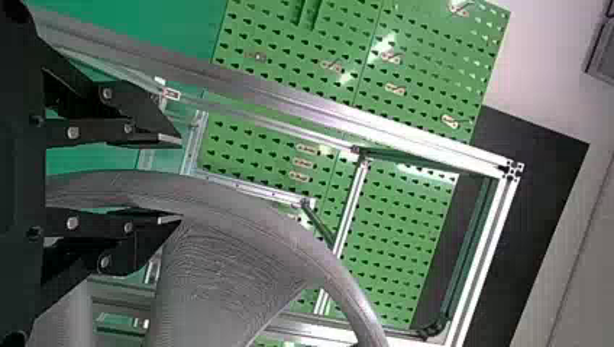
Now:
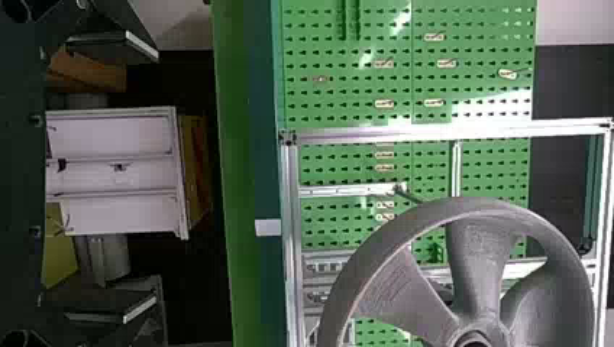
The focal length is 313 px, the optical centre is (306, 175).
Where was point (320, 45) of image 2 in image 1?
[269, 21]
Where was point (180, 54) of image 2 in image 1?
out of view
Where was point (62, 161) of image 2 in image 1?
out of view
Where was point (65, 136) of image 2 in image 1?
out of view
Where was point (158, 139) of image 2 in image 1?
out of view
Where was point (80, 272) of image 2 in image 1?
out of view
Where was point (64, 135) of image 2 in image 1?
out of view
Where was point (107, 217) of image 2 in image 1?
out of view
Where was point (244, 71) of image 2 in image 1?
out of view
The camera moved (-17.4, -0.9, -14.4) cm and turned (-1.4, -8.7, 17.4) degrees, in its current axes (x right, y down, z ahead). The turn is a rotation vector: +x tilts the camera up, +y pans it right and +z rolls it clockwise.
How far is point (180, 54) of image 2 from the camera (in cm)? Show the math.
Same point in image 1: out of view, so can't triangulate
Depth ≈ 121.0 cm
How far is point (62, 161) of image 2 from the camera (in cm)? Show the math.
Same point in image 1: out of view, so can't triangulate
Depth ≈ 80.6 cm
